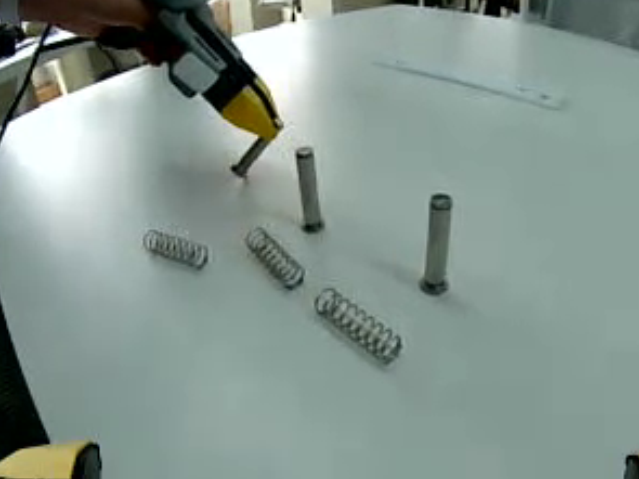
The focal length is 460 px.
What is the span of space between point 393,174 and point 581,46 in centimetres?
72.4

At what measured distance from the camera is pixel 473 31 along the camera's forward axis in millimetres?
883

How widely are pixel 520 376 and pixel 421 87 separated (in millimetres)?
440

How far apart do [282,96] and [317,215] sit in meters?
0.299

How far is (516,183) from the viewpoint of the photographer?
348mm

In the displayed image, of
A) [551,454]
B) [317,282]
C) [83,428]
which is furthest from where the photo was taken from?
[317,282]

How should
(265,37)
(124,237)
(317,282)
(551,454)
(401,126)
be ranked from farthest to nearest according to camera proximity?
1. (265,37)
2. (401,126)
3. (124,237)
4. (317,282)
5. (551,454)

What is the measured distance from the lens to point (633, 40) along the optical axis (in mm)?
826

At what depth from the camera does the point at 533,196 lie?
330 mm

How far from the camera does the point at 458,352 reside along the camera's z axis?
0.715 ft

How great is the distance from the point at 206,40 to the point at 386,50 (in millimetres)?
480

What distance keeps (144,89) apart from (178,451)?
2.063ft

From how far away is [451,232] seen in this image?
300 millimetres

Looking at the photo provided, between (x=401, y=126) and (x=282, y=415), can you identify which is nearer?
(x=282, y=415)

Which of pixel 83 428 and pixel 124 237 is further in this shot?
pixel 124 237

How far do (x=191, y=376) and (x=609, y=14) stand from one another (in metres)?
1.165

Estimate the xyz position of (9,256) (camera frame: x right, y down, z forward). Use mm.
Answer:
(-259, 15, 321)

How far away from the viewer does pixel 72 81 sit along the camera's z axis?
3104 millimetres

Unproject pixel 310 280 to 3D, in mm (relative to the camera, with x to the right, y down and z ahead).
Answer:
(-5, 25, 273)

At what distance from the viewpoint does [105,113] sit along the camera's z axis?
1.957 ft

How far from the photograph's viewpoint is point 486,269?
266mm

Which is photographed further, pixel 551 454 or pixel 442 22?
pixel 442 22

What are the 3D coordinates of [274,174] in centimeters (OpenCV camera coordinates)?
(-3.9, -5.5, 38.8)
